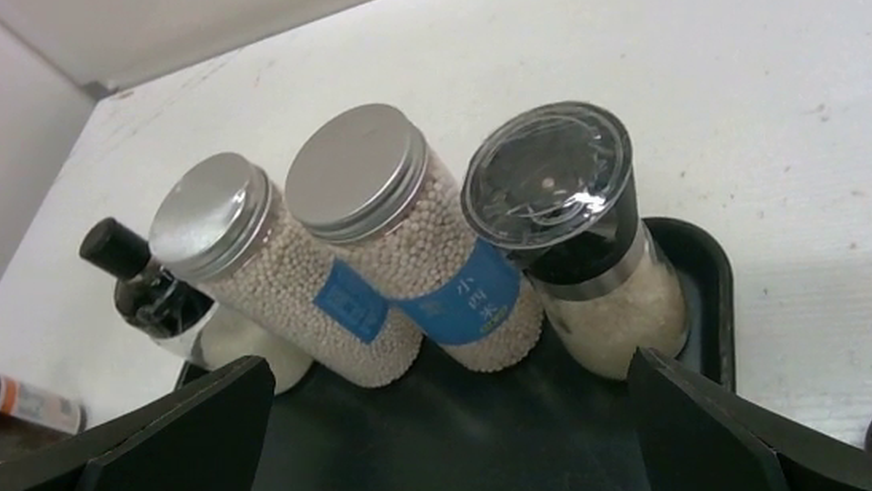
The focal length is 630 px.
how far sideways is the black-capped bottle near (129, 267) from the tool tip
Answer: left: 0.165 m
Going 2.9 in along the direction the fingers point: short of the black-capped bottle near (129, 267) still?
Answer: yep
